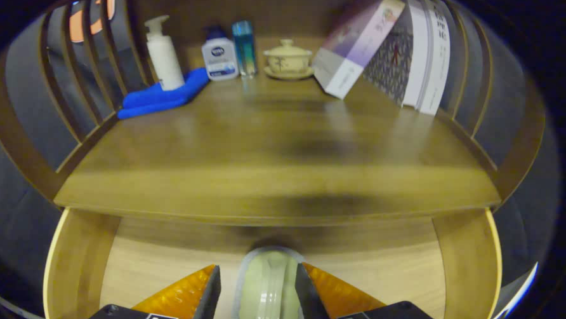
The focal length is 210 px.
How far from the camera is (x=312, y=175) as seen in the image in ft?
0.53

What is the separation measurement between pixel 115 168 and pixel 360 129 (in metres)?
0.27

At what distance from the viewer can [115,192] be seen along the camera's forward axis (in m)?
0.15

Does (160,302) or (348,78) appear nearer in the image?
(160,302)

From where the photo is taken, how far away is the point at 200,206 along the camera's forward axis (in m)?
0.14

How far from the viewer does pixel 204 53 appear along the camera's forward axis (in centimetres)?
31.4

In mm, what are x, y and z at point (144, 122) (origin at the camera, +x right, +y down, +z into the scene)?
(-195, -70, 249)

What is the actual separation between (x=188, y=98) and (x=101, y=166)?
6.72 inches

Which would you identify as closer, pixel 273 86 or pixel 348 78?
pixel 348 78

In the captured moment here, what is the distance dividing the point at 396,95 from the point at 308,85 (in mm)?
144

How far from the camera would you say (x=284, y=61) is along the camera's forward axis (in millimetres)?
308

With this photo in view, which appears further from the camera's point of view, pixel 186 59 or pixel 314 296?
pixel 186 59

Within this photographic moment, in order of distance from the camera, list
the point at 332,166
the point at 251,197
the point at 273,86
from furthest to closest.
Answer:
1. the point at 273,86
2. the point at 332,166
3. the point at 251,197

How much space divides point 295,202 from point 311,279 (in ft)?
0.20

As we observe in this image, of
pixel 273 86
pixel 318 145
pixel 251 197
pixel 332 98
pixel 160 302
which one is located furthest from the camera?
pixel 273 86

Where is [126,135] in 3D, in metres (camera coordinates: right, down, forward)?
(-0.211, -0.050, 0.227)

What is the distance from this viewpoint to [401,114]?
0.833 ft

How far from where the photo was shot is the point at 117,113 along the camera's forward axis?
266 mm

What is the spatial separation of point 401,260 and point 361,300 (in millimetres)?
192

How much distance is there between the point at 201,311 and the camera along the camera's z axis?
0.218 feet

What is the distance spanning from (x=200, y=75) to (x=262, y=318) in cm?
43.1

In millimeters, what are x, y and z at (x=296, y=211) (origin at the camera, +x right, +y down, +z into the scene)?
(10, 40, 135)

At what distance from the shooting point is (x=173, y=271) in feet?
0.60
